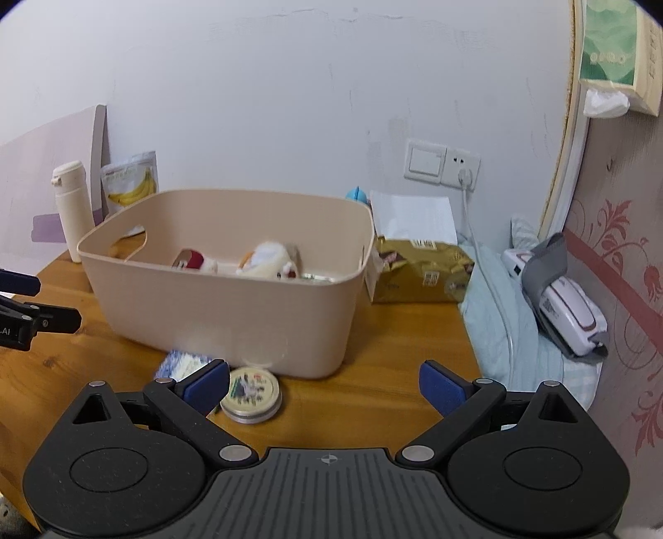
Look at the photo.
### Judging from the image, how far is the bin seen at (232,307) from the gold packet seen at (419,272)? No need to be exact.
About 23cm.

### Hey, which is nearer the camera, the bin seen at (232,307) or the gold packet seen at (419,272)?
That's the bin.

### Depth reading at the tin seen at (251,394)? No need to be exact.
I'd say 24cm.

